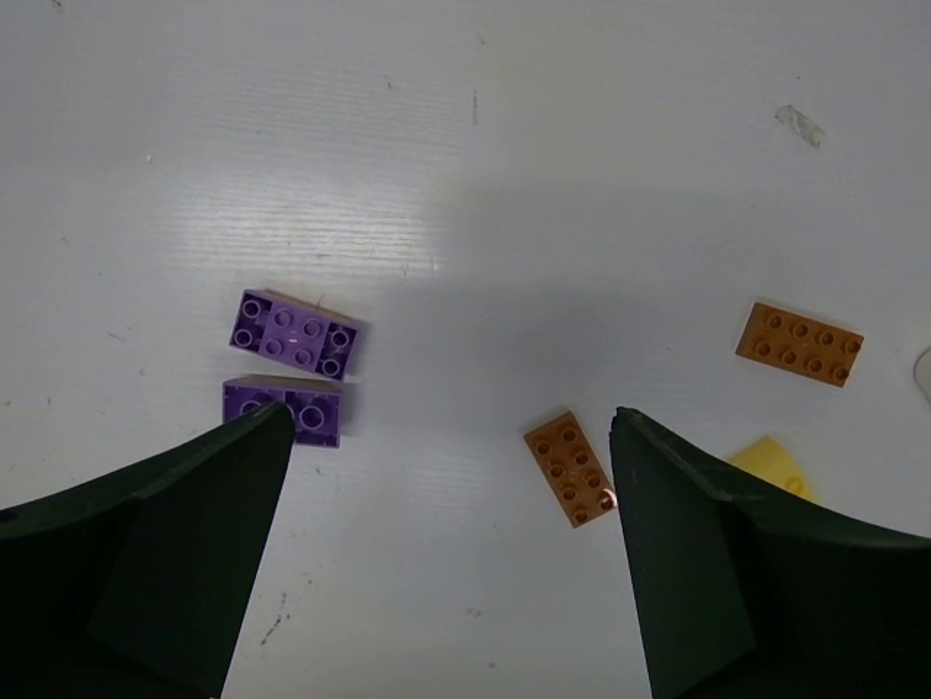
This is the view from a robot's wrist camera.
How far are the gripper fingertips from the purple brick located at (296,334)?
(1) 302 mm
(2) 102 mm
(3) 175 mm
(3)
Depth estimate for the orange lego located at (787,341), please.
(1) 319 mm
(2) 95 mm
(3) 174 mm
(1)
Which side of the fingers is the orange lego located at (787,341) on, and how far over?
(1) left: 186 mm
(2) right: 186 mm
(2)
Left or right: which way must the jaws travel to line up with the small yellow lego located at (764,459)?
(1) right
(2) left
(1)
